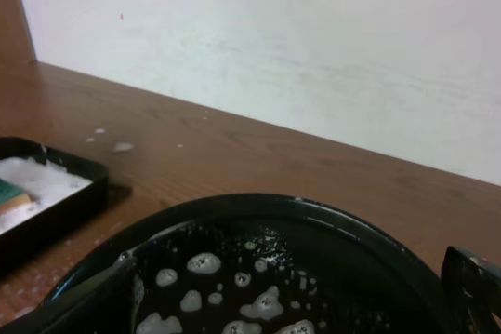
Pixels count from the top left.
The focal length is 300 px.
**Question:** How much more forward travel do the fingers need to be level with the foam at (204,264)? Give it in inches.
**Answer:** 6.4 inches

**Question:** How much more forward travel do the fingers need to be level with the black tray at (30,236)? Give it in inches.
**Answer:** 6.0 inches

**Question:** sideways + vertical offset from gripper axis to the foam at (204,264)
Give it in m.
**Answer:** left by 0.082 meters and down by 0.144 meters

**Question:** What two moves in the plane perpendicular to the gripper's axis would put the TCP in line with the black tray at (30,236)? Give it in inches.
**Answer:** left by 9.4 inches and down by 4.1 inches

